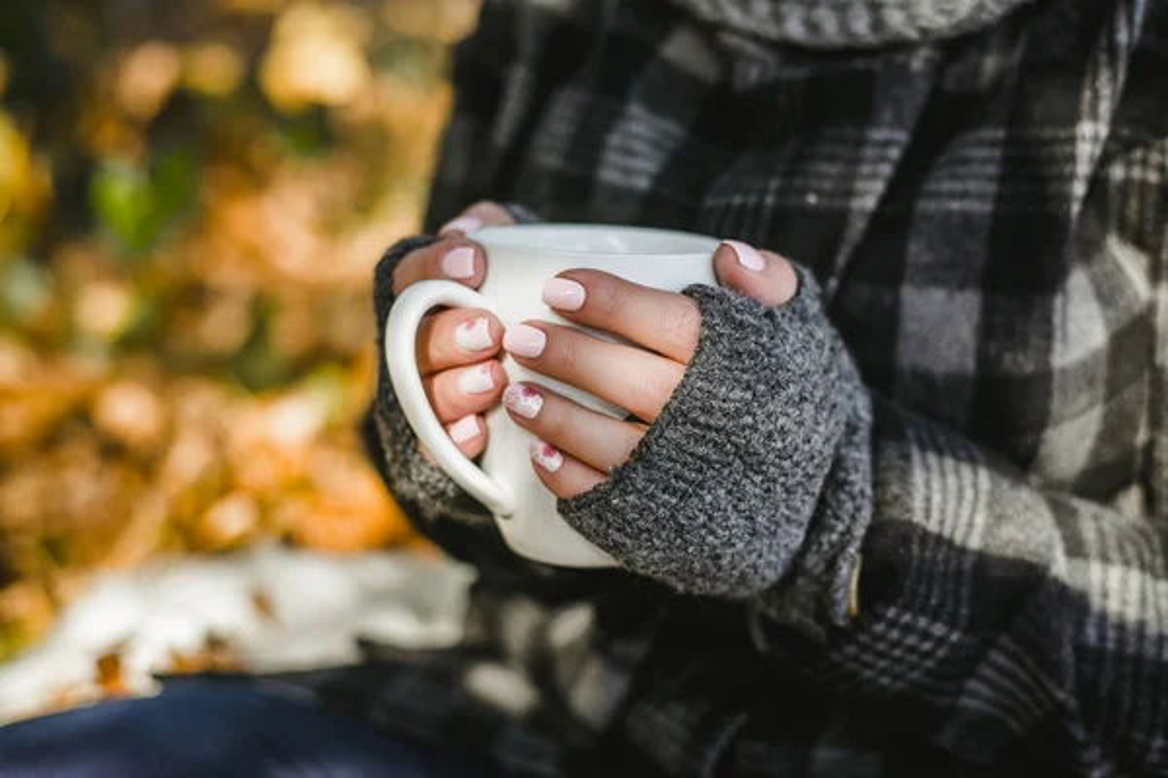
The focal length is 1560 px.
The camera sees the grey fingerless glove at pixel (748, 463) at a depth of 492 mm.
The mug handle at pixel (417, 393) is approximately 39 mm in width.
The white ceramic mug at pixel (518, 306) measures 92 mm across.
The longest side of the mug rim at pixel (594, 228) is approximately 82 mm.
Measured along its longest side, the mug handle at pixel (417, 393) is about 73 mm.
